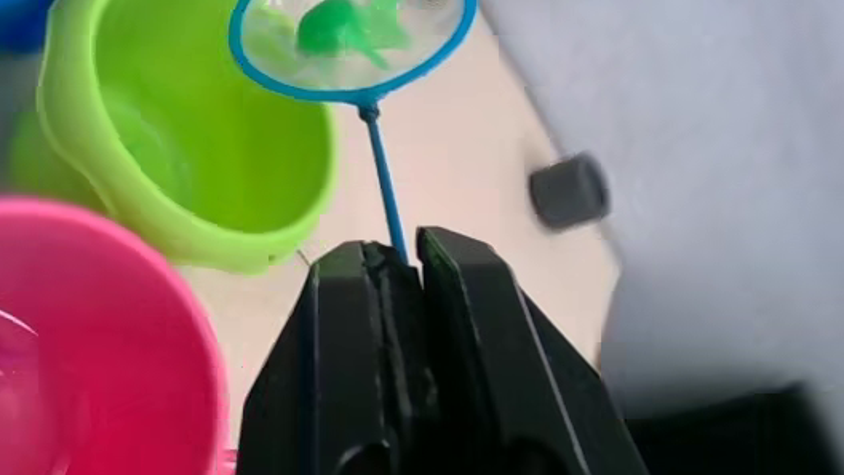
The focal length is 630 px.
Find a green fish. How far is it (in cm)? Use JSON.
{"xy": [336, 26], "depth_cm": 18.8}
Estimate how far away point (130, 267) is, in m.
0.19
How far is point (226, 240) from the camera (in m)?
0.21
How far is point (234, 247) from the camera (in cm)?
20.9
